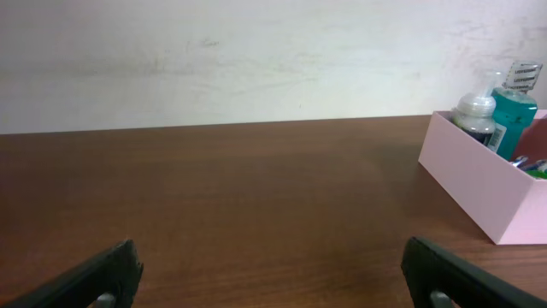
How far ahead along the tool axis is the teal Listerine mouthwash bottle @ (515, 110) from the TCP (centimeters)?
Around 27.7 centimeters.

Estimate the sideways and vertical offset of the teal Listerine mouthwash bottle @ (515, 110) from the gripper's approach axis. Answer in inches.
12.4 inches right, 1.3 inches down.

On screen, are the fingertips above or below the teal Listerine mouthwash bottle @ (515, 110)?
Below.

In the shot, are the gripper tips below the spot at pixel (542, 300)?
No.

